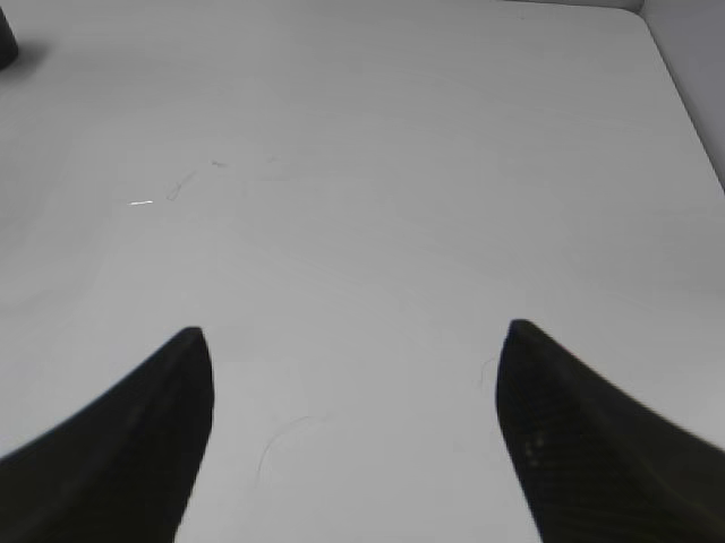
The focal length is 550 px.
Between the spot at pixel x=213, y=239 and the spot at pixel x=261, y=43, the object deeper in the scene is the spot at pixel x=261, y=43.
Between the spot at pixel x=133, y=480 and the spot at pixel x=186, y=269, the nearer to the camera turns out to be the spot at pixel x=133, y=480.
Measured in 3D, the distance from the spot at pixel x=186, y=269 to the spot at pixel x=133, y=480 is 0.310 meters.
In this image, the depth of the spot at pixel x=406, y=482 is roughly 0.298 meters.
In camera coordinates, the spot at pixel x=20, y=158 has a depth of 0.435 meters.
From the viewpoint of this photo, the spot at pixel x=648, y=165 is 0.458 meters away.
